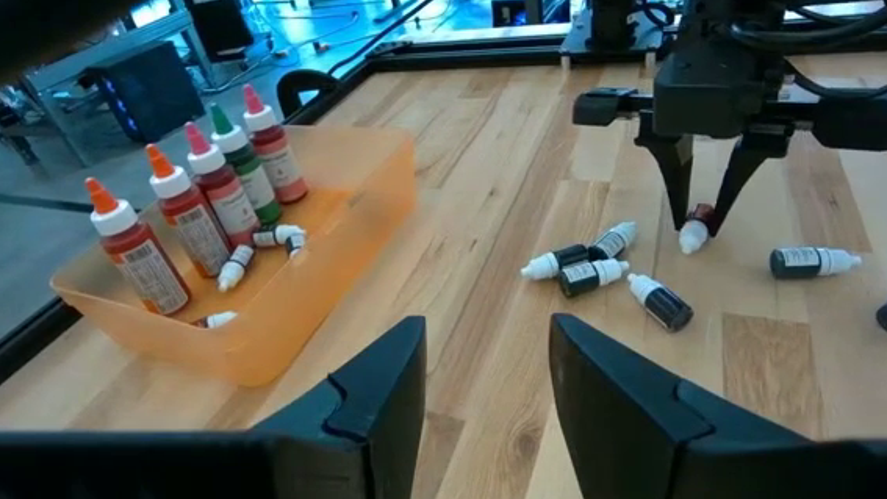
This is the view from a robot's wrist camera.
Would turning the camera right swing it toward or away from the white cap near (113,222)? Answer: Away from
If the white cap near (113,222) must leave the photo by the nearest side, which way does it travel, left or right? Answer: Left
